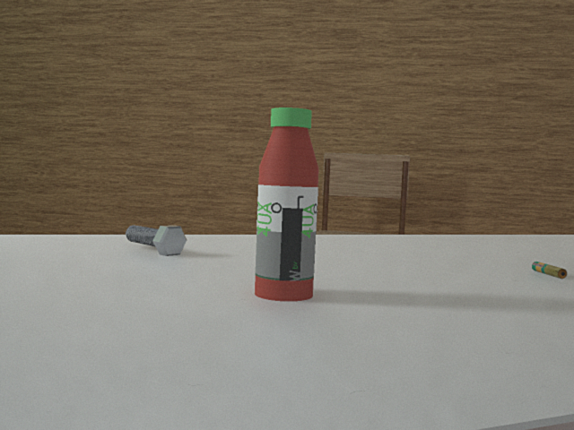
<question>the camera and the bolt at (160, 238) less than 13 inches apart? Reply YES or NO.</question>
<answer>NO</answer>
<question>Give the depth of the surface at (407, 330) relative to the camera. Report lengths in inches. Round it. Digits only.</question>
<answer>13</answer>
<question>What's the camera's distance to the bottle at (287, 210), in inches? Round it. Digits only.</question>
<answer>15</answer>
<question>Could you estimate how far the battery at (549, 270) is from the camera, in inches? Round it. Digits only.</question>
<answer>21</answer>
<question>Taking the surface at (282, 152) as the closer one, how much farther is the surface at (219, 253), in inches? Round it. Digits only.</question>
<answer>9</answer>
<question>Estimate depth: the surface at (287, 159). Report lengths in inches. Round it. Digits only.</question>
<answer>15</answer>
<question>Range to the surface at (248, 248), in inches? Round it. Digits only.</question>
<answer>26</answer>
